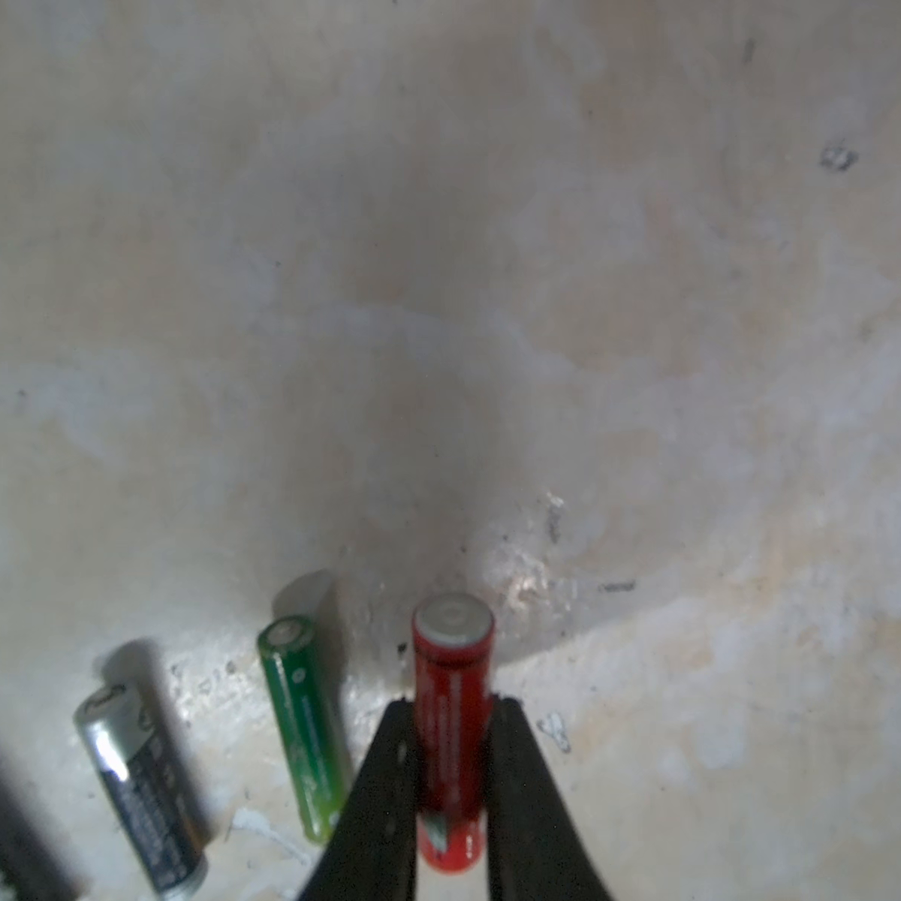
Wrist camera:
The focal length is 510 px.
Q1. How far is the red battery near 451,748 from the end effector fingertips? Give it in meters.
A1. around 0.015 m

